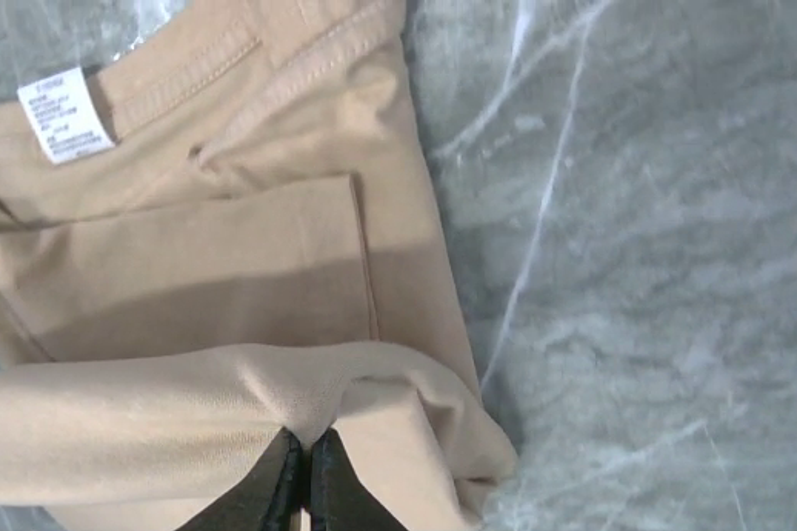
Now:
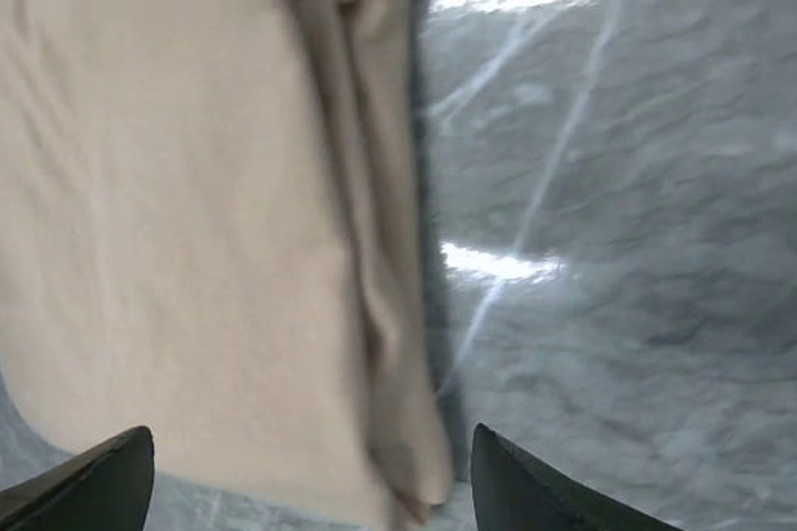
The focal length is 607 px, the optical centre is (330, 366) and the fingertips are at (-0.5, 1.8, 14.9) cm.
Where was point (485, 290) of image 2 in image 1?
[513, 281]
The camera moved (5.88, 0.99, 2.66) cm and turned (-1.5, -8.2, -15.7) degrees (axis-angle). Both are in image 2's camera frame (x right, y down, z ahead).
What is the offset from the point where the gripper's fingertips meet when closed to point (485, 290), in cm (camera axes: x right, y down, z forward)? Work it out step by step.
Same point in image 1: (513, 281)
Lens distortion: small
Without the rotation = (513, 281) rotated by (1.5, 8.2, 15.7) degrees = (632, 328)
Disparity in x = 632 - 485 = 147 px
Pixels from centre = 632 - 330 = 302 px
Depth = (focal length * move right - pixels from centre * move ahead) / disparity = (607 * 5.88 - 302 * 2.66) / 147 = (3569.16 - 803.32) / 147 = 2765.84 / 147 = 18.8 cm
Right of the camera = (x - centre x) * depth / focal length = (485 - 330) * 18.8 / 607 = 4.8 cm
Down from the camera = (y - centre y) * depth / focal length = (290 - 366) * 18.8 / 607 = -2.4 cm
From the fingertips = (right, down, depth) - fingertips = (4.8, -2.4, 18.8) - (-0.5, 1.8, 14.9) = (5.3, -4.2, 3.9) cm
Between the fingers? no
